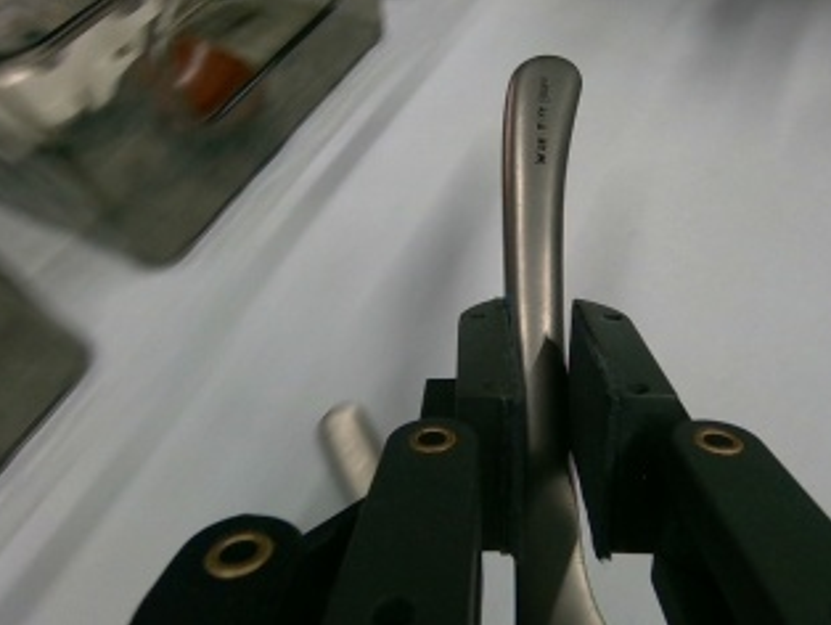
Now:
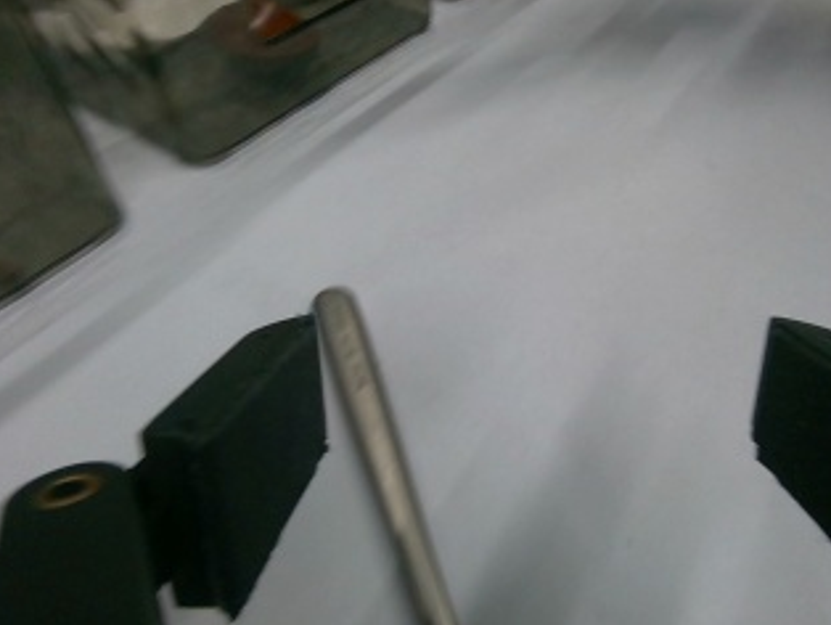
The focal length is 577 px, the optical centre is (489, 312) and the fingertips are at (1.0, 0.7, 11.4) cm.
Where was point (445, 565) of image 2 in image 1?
out of view
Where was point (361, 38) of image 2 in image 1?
[314, 69]
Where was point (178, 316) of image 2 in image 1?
[179, 466]
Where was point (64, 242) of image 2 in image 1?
[35, 399]
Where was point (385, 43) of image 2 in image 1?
[340, 67]
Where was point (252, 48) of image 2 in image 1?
[191, 119]
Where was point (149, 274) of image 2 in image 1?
[136, 417]
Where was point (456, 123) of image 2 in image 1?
[436, 161]
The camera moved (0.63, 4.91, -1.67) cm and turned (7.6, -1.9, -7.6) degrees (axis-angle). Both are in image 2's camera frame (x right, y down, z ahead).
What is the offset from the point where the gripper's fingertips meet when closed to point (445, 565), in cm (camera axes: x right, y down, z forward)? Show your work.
In image 1: out of view, so can't triangulate
Depth by eye ≈ 13.3 cm
Right of the camera = (x - centre x) × depth / focal length = (445 - 489) × 13.3 / 577 = -1.0 cm
Down from the camera = (y - centre y) × depth / focal length = (565 - 312) × 13.3 / 577 = 5.8 cm
Offset = (right, down, depth) - fingertips = (-1.0, 5.8, 13.3) - (1.0, 0.7, 11.4) = (-2.0, 5.1, 1.9) cm
Is that point where the fingertips would close? no
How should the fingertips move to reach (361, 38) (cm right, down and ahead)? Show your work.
In image 1: (314, 69)
Lens distortion: small
Without the rotation = (314, 69) rotated by (-7.6, 1.9, 7.6) degrees = (369, 138)
Disparity in y = 138 - 38 = 100 px
Pixels from centre = 138 - 312 = -174 px
Depth = (focal length × move down - pixels from centre × move ahead) / disparity = (577 × 4.91 - (-174) × (-1.67)) / 100 = (2833.07 - 290.58) / 100 = 2542.49 / 100 = 25.4 cm
Right of the camera ≈ -5.7 cm
Down from the camera ≈ -12.2 cm
Offset = (right, down, depth) - fingertips = (-5.7, -12.2, 25.4) - (1.0, 0.7, 11.4) = (-6.7, -12.9, 14.0) cm
Is that point where the fingertips would close? no
